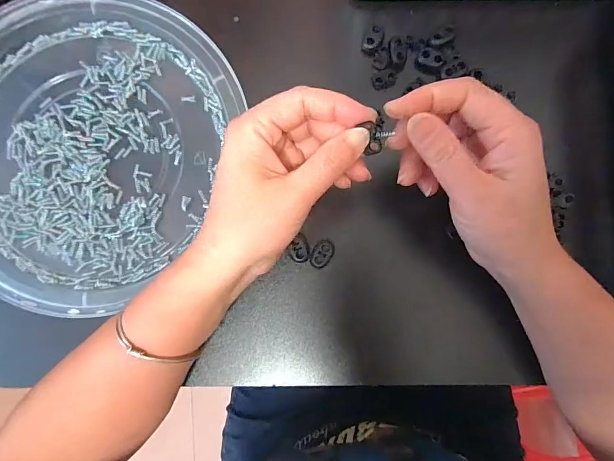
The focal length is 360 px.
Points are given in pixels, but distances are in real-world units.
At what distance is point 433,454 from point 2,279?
335 mm

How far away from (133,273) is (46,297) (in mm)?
63

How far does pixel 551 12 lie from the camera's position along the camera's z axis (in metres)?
0.289

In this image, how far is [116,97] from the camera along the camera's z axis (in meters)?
0.291

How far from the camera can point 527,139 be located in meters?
0.183

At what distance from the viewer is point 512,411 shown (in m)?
0.435

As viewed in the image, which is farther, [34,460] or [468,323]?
[468,323]

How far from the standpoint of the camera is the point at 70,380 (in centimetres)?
22.2

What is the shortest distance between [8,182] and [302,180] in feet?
0.799

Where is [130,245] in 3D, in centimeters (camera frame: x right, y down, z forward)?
(-13.1, 1.2, 27.4)

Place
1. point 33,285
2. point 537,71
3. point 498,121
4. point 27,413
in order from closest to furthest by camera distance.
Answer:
point 498,121 < point 27,413 < point 33,285 < point 537,71

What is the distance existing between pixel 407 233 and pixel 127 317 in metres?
0.241

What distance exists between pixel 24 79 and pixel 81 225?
12.7 cm

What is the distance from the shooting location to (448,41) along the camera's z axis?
0.283 m

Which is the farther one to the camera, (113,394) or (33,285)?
(33,285)

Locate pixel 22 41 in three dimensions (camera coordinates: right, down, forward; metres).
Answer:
(-0.219, -0.145, 0.299)

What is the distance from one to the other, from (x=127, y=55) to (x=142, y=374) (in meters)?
0.239

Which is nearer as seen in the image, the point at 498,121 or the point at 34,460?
the point at 498,121

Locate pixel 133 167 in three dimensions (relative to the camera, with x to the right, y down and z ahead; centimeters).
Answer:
(-13.1, -4.7, 28.4)

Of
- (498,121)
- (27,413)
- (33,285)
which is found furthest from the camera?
(33,285)

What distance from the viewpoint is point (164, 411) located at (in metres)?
0.253

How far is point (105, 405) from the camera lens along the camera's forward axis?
228 mm

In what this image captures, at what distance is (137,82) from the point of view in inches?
11.51
